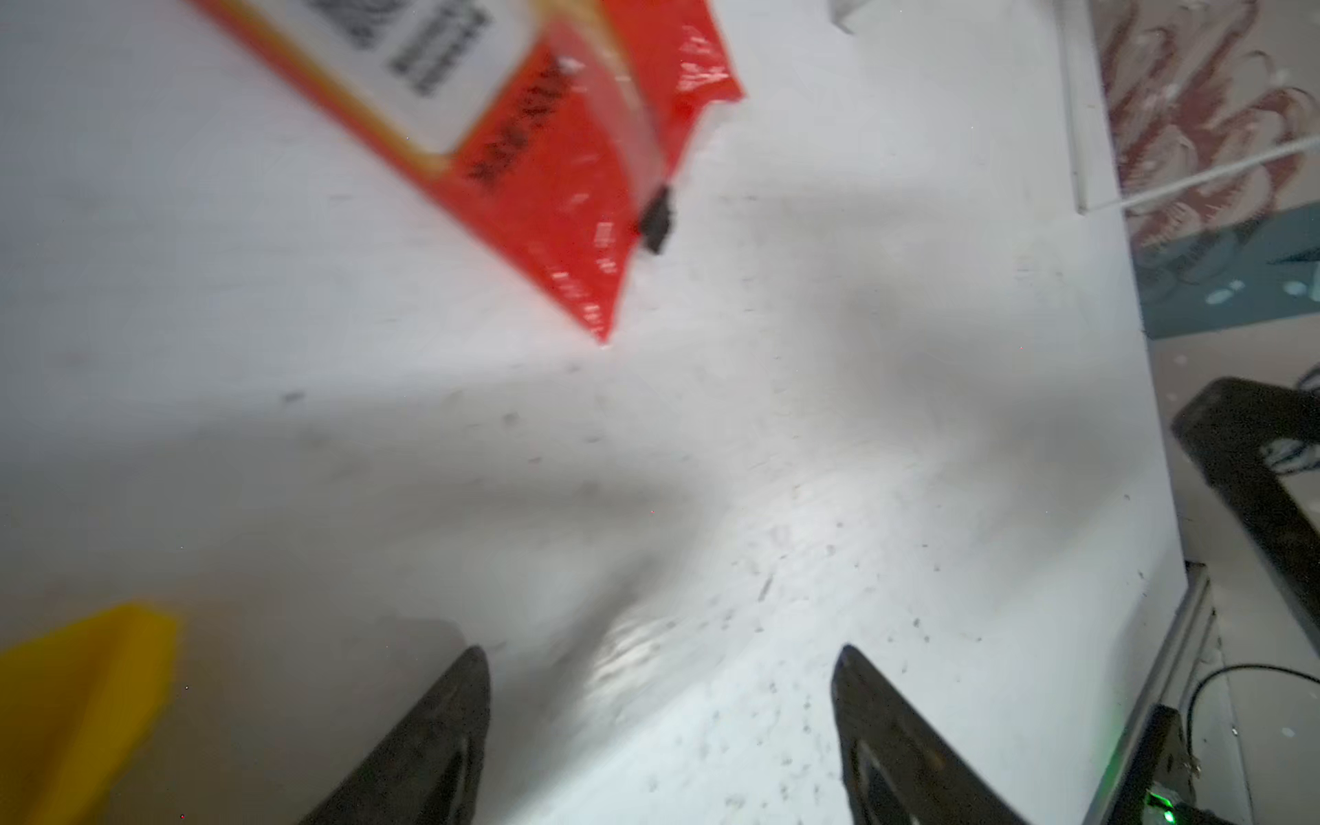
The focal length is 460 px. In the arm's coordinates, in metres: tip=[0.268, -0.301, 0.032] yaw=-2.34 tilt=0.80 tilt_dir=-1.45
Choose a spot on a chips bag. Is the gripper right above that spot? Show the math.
Chips bag: at (533, 107)
Spot straight below the gripper: (600, 636)
Gap right in the image ≈ -0.027 m
Gap up in the image ≈ 0.109 m
Image right, in the arm's axes = (cos(yaw), sin(yaw)) = (cos(-2.34), sin(-2.34)) = (-0.696, -0.718)
Image up, in the arm's axes = (-sin(yaw), cos(yaw)) = (0.718, -0.696)
Move = gap right × image right + gap up × image up = -0.027 × (-0.696, -0.718) + 0.109 × (0.718, -0.696) = (0.097, -0.056) m
Goal = tip + move = (0.268, -0.301) + (0.097, -0.056) = (0.365, -0.357) m
Distance to move = √(0.097² + (-0.056)²) = 0.112 m
Lined up (within 0.02 m)? 0.112 ≥ 0.02, so no
